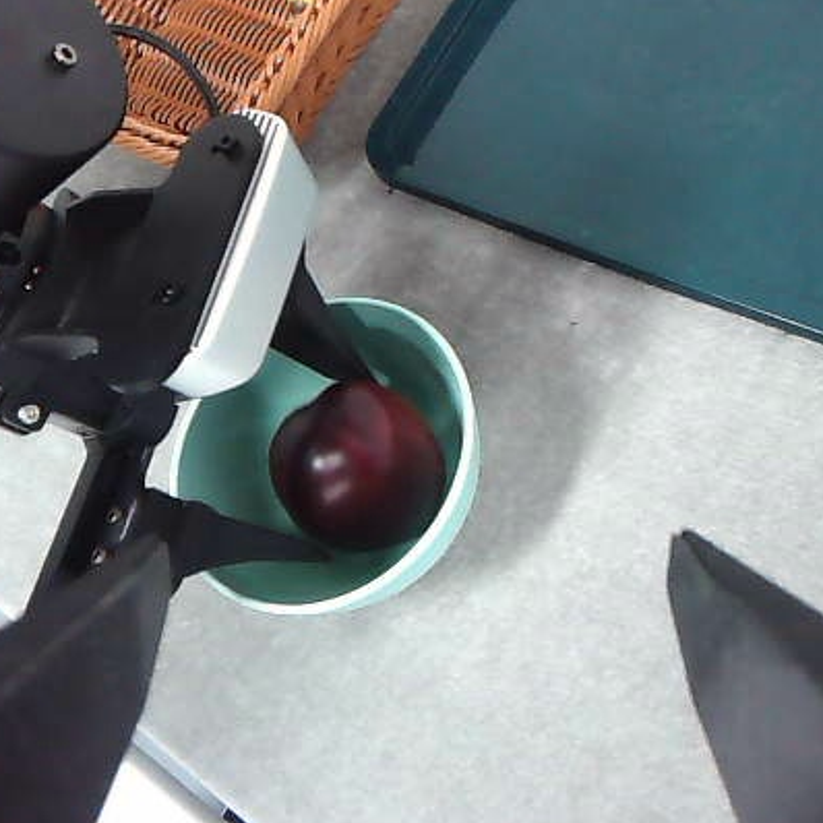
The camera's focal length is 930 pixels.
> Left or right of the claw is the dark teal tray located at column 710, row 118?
From what I can see, right.
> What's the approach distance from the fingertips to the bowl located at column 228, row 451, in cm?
Still 19.9 cm.
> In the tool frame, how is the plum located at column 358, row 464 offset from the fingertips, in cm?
In the end effector's frame, the offset from the fingertips to the plum located at column 358, row 464 is 2.0 cm to the left, 7.5 cm down and 16.4 cm forward.
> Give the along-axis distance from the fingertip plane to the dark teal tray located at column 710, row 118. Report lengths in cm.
Approx. 29.8 cm.
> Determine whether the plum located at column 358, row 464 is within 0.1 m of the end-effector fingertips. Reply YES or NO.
NO.
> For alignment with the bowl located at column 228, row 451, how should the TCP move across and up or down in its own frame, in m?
The alignment correction needed for the bowl located at column 228, row 451 in the gripper's own frame is 0.070 m to the left and 0.089 m down.
